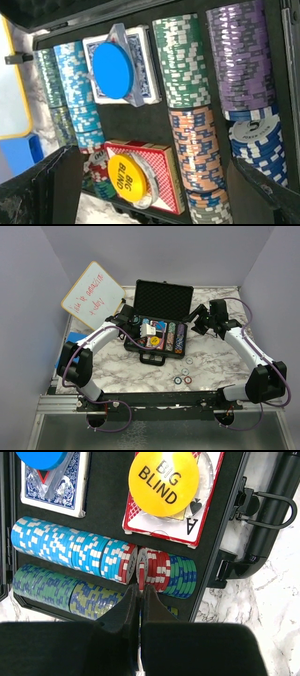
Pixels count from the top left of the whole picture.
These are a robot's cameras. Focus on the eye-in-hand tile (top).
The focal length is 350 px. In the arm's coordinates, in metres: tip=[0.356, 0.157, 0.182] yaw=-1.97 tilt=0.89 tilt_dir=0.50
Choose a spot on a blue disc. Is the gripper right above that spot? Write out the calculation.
Blue disc: at (115, 70)
Where the gripper would land: (276, 105)
Error right in the image ≈ -0.135 m
Error up in the image ≈ 0.007 m
Image right, in the arm's axes = (cos(yaw), sin(yaw)) = (cos(-1.97), sin(-1.97)) = (-0.389, -0.921)
Image up, in the arm's axes = (-sin(yaw), cos(yaw)) = (0.921, -0.389)
Move = error right × image right + error up × image up = -0.135 × (-0.389, -0.921) + 0.007 × (0.921, -0.389) = (0.059, 0.122) m
New position = tip + move = (0.356, 0.157) + (0.059, 0.122) = (0.415, 0.279) m
Length of the move = √(0.059² + 0.122²) = 0.136 m
Lined up (within 0.02 m)? 0.136 ≥ 0.02, so no
